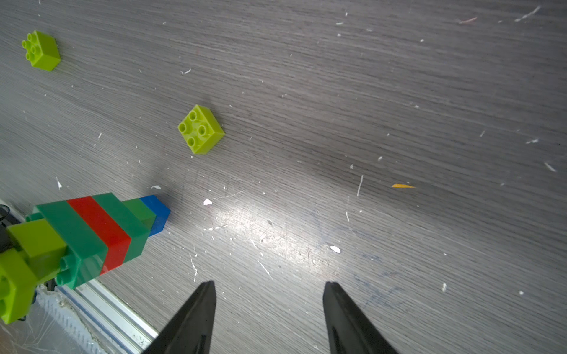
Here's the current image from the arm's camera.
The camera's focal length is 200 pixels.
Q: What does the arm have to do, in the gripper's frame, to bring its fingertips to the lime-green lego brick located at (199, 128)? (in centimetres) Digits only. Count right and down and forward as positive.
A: [-7.3, -4.3, 12.8]
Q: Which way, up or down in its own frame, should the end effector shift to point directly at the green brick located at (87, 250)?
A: down
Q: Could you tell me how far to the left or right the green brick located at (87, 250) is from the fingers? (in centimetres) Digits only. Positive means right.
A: -14.8
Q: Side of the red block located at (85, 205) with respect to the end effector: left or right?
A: left
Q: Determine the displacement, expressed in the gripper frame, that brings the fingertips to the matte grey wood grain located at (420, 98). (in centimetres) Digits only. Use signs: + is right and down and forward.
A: [10.5, -7.2, 9.2]
